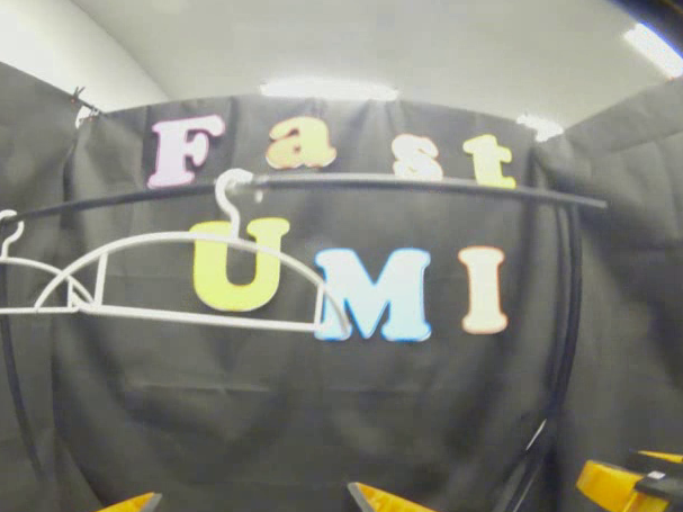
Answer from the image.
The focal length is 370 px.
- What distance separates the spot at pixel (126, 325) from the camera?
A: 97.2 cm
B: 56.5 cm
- A: 97.2 cm
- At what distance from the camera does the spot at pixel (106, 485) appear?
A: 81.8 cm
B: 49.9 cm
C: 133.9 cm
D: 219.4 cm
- A: 81.8 cm
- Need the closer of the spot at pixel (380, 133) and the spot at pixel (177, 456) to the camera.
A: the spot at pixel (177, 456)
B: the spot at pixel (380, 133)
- A: the spot at pixel (177, 456)
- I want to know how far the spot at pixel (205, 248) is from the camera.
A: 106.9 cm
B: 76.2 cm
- A: 106.9 cm
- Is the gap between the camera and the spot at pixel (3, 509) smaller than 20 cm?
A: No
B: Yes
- A: No
